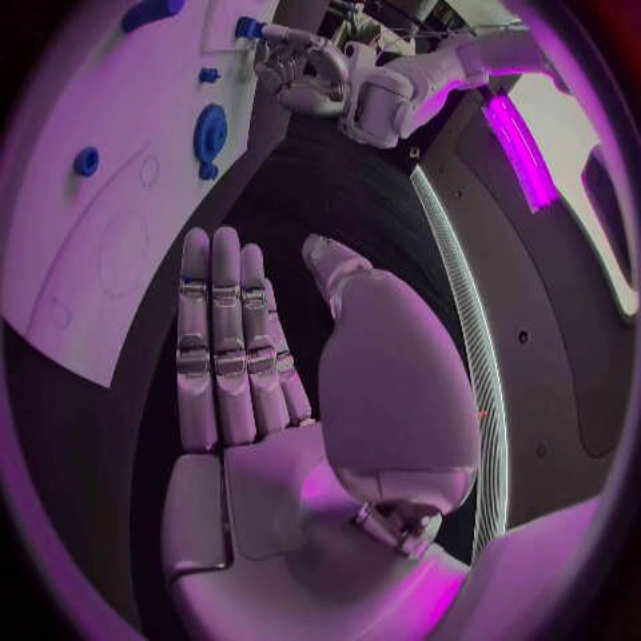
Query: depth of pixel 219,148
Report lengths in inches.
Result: About 6.6 inches.
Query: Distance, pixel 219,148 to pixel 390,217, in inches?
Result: About 52.1 inches.
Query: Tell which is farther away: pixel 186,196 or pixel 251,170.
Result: Pixel 251,170.
